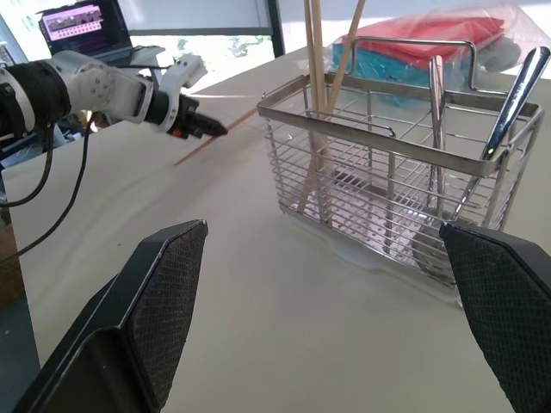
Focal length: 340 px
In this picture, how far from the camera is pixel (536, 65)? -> Pixel (536, 65) appears at a camera distance of 21.8 centimeters.
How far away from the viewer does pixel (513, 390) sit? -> The distance from the camera to pixel (513, 390) comes out to 6.8 centimeters.
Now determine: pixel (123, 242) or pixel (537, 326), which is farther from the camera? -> Of pixel (123, 242) and pixel (537, 326), the camera is farther from pixel (123, 242).
